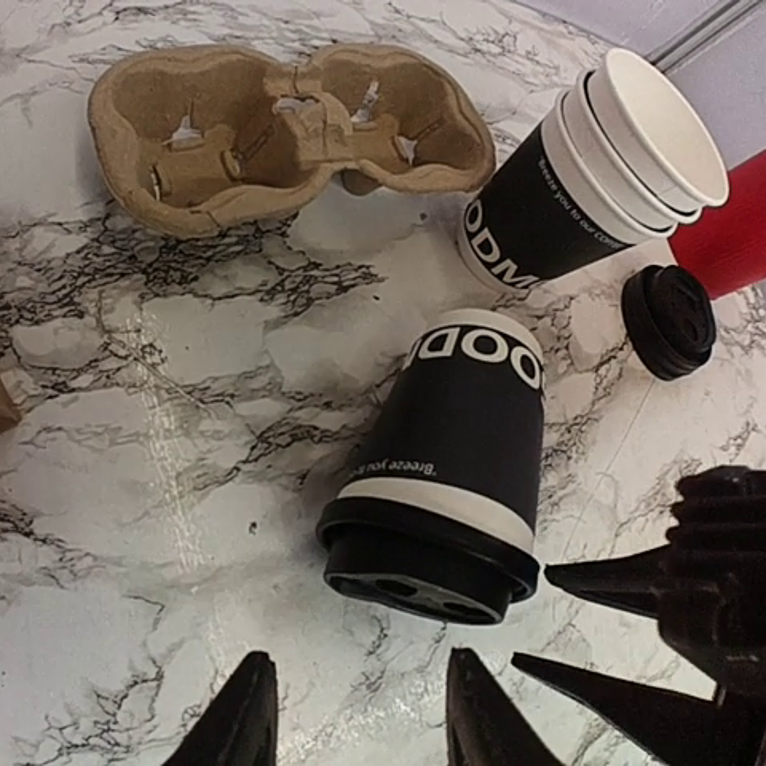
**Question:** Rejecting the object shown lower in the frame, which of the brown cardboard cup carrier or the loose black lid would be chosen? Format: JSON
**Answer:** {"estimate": "the brown cardboard cup carrier"}

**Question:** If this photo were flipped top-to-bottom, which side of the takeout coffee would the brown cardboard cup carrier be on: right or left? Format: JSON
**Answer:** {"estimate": "left"}

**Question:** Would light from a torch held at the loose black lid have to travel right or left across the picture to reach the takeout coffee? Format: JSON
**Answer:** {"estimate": "left"}

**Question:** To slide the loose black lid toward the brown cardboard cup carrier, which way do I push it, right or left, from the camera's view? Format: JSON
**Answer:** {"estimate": "left"}

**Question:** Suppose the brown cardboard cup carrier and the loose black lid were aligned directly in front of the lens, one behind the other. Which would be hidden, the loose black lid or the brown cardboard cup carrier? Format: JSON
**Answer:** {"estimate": "the loose black lid"}

